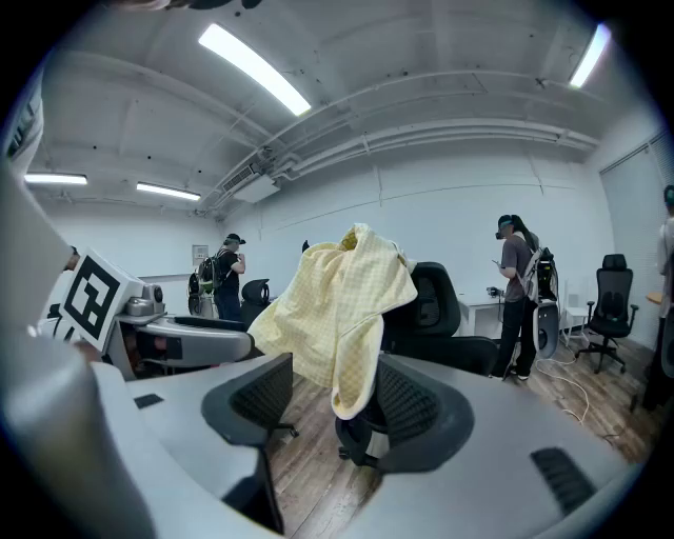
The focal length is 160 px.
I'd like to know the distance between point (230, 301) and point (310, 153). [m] 2.48
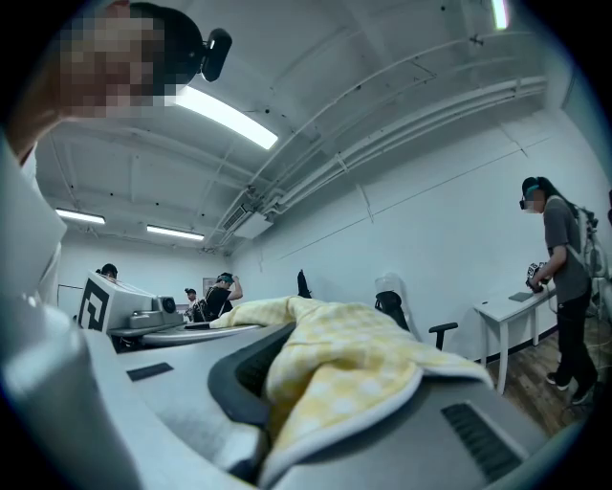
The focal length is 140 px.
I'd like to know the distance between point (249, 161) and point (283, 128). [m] 0.77
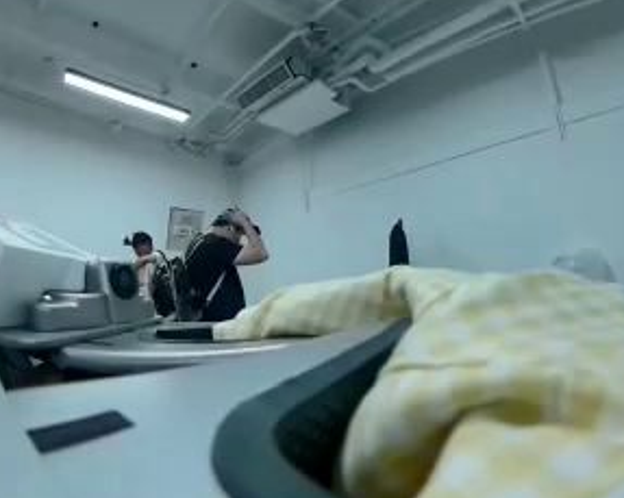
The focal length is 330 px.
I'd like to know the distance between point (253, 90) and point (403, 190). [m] 1.56
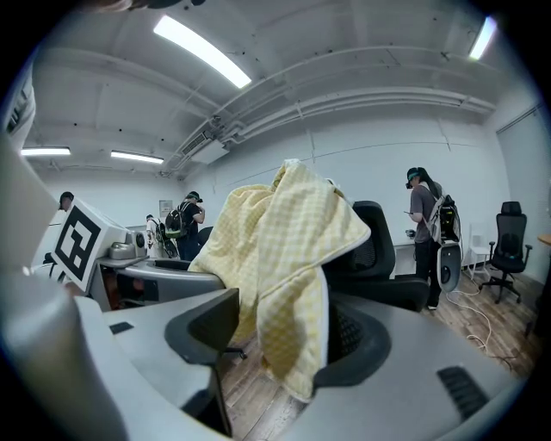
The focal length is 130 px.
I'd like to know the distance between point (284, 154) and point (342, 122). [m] 1.14
